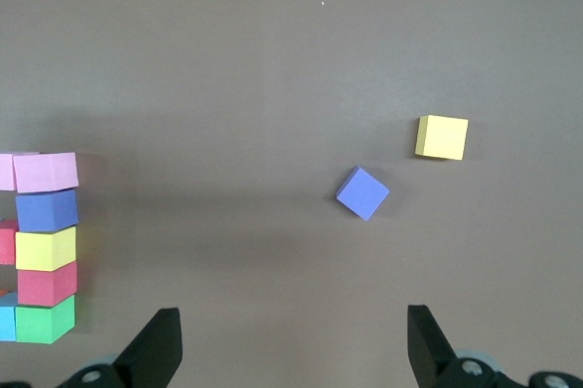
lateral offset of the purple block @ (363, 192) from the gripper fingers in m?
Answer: Estimate: 0.08 metres to the right.
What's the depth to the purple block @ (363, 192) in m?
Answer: It's 0.60 metres away.
